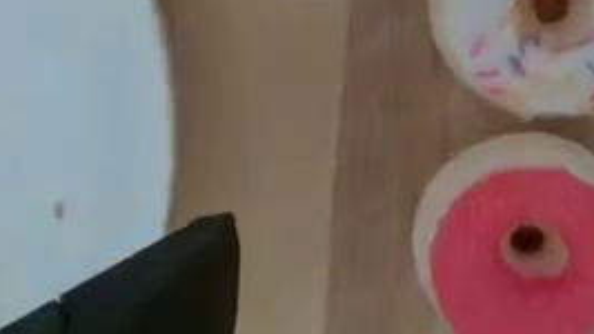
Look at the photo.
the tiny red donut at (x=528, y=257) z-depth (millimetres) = 163
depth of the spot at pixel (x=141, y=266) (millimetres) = 89
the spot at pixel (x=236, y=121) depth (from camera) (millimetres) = 179
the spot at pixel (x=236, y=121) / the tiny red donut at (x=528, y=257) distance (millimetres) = 76
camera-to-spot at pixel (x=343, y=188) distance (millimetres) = 179
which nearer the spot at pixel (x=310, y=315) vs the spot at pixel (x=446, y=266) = spot at pixel (x=446, y=266)
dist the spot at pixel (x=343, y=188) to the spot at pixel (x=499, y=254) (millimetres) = 42
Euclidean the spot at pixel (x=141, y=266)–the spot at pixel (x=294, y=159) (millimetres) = 93
